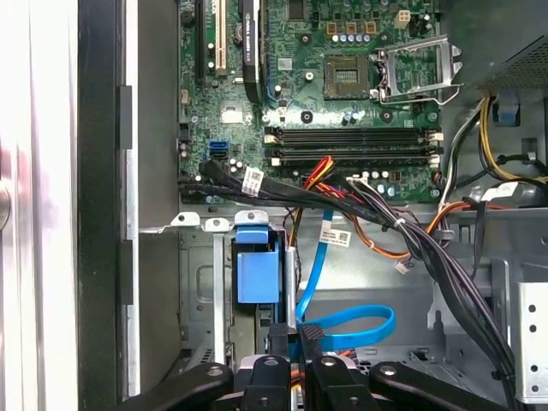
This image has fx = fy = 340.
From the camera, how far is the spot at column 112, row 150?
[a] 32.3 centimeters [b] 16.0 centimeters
b
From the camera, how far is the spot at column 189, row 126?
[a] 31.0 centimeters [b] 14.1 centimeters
a
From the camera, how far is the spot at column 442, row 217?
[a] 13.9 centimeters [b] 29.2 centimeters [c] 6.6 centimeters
b
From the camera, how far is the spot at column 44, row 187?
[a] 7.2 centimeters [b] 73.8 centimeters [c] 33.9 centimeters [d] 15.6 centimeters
c
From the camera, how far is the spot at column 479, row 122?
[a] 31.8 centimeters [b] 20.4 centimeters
a
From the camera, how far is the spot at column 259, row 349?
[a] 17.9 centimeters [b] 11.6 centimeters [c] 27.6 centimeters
a
